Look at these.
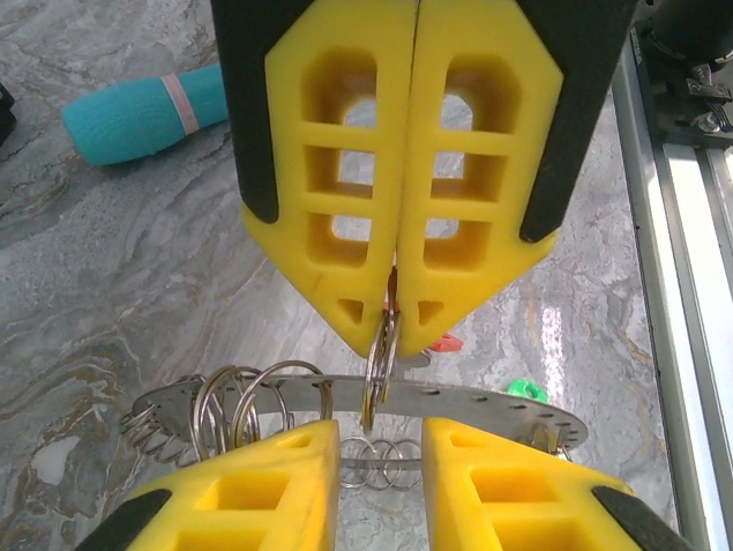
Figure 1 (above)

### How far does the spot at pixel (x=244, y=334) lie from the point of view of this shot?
approx. 9.6 inches

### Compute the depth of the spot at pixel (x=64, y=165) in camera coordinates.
approx. 11.8 inches

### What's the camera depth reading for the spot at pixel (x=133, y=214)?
approx. 11.0 inches

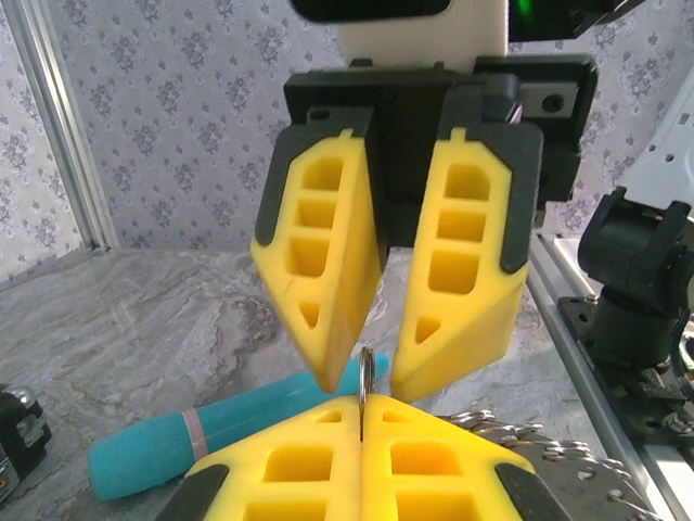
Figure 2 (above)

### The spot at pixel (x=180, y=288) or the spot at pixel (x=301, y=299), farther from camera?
the spot at pixel (x=180, y=288)

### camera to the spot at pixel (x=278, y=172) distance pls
approx. 4.6 inches

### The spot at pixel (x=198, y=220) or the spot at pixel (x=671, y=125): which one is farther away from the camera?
the spot at pixel (x=198, y=220)

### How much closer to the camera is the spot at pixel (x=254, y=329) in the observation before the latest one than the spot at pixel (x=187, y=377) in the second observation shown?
6.1 inches

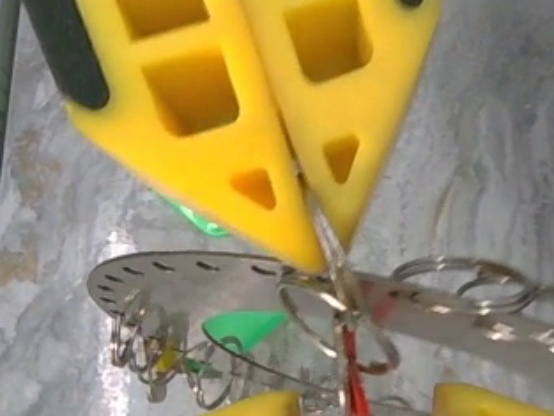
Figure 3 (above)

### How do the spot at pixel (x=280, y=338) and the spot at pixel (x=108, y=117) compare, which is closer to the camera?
the spot at pixel (x=108, y=117)

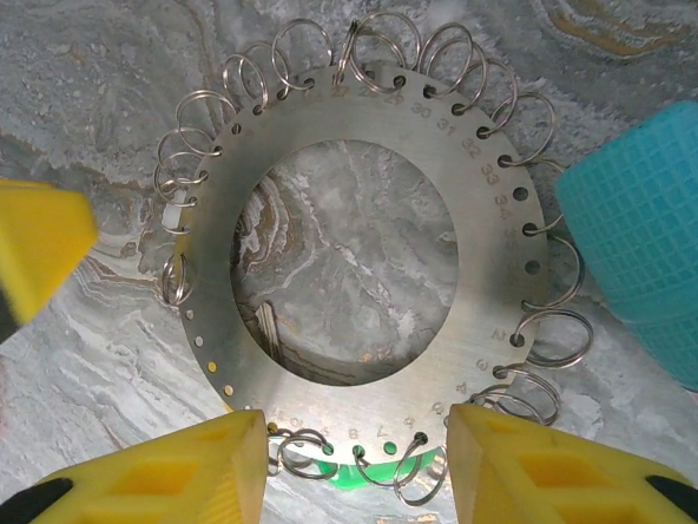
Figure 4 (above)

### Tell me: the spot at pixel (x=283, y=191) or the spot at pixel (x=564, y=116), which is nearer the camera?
the spot at pixel (x=564, y=116)

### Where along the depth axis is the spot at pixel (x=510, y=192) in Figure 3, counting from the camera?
approx. 10.5 inches

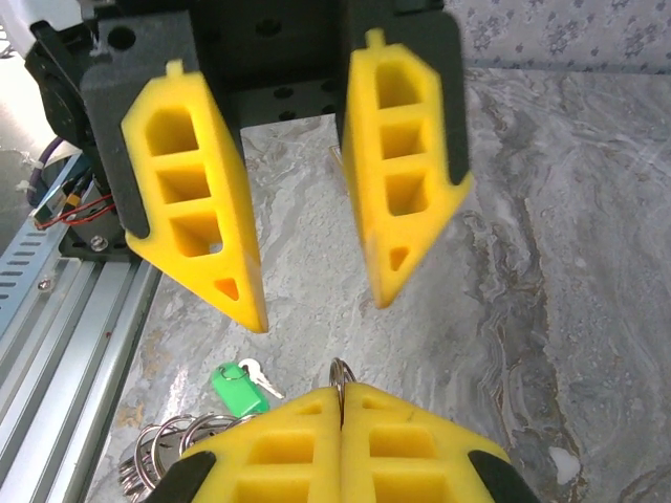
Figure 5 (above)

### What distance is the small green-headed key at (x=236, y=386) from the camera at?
approx. 10.9 inches

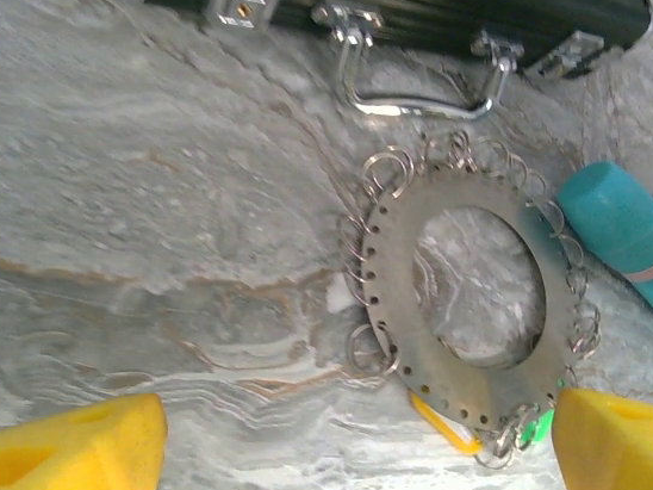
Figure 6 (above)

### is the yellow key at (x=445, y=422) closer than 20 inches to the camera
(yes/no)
yes

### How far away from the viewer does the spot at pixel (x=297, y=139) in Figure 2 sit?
approx. 4.7 inches

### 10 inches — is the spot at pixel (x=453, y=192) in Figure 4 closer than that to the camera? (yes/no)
yes

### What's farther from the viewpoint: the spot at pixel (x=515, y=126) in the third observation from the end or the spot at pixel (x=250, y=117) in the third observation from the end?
the spot at pixel (x=250, y=117) in the third observation from the end

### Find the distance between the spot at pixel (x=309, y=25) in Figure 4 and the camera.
approx. 6.7 inches

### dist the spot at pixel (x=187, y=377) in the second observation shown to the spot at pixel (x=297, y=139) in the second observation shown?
approx. 13.7 inches

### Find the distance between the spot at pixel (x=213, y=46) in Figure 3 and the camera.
approx. 3.4 inches

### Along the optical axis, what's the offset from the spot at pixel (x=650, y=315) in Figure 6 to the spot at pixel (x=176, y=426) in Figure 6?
approx. -5.0 inches

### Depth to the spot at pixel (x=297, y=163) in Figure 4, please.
approx. 6.8 inches

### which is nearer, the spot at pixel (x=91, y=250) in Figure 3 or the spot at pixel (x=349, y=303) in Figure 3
the spot at pixel (x=349, y=303) in Figure 3

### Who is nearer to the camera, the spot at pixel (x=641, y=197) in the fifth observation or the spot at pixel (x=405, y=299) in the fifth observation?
the spot at pixel (x=405, y=299) in the fifth observation

